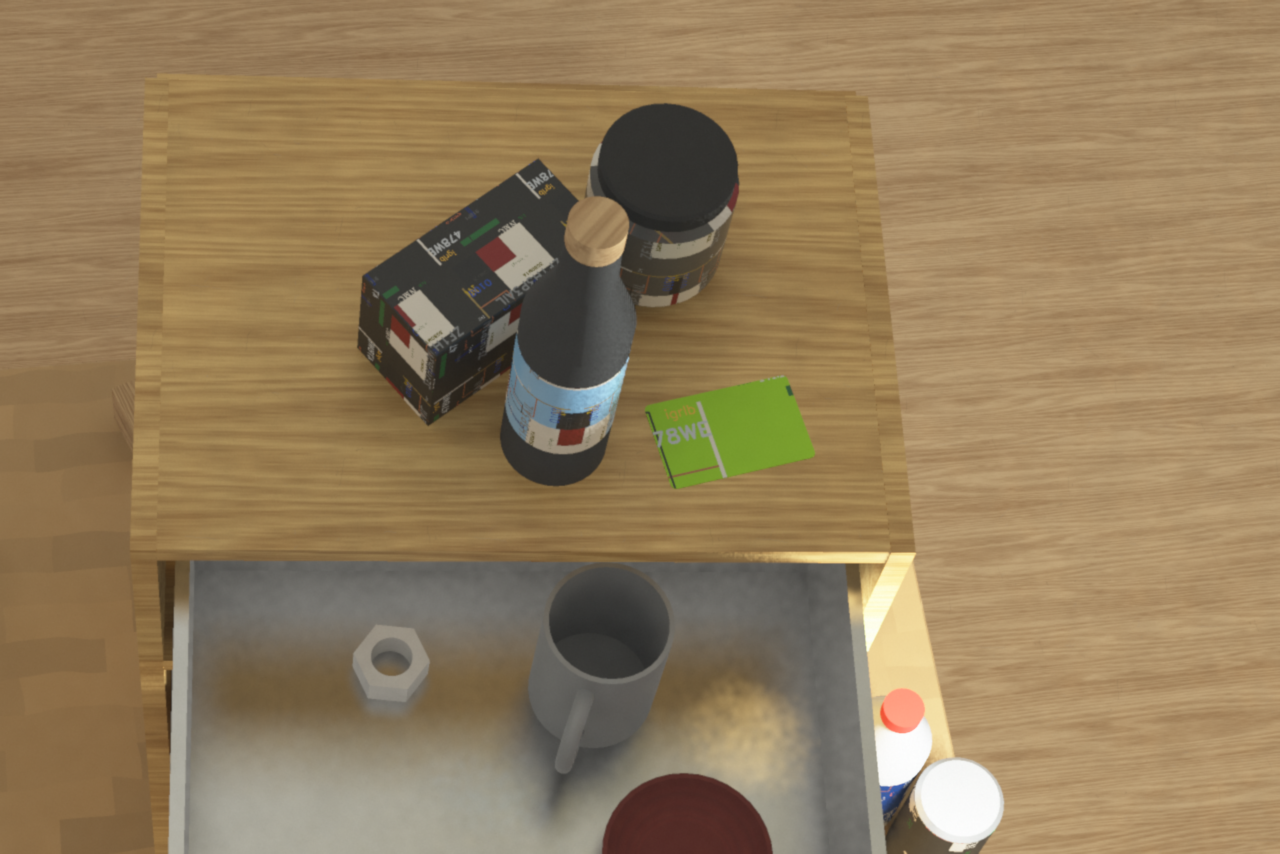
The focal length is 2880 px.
What distance separates the box at (462, 292) from the camera? [feet] Leave out the unit.
Answer: 5.1
camera to the nut at (397, 644) distance pls
[feet] Leave out the unit.
Answer: 5.5
How much farther into the scene does the spot at (1241, 767) lie than the card at (729, 432)? [feet] Leave out the unit.
Answer: 5.2
Which has the lower depth value, the spot at (1153, 38) or the spot at (941, 828)?
Answer: spot at (941, 828)
The can at (948, 810) or the spot at (813, 470): which one is farther away from the camera?
Answer: can at (948, 810)
What's the straight distance from the card at (729, 432) over to the box at (462, 292)? [feet] Leave out the unit.
Answer: 0.6
Figure out the depth difference between the spot at (631, 69) and the closer spot at (445, 442)
[feet] Leave out the unit.
Answer: 6.4
